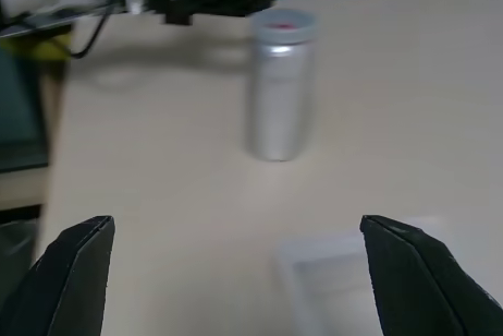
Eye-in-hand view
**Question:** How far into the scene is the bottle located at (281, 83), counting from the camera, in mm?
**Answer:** The camera is separated from the bottle located at (281, 83) by 342 mm.

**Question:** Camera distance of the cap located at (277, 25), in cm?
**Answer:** The cap located at (277, 25) sits 31.9 cm from the camera.

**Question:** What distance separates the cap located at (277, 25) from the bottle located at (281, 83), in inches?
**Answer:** A straight line from the cap located at (277, 25) to the bottle located at (281, 83) would be 1.7 in long.

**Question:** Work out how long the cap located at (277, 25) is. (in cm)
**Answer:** From one end to the other, the cap located at (277, 25) is roughly 4.9 cm.

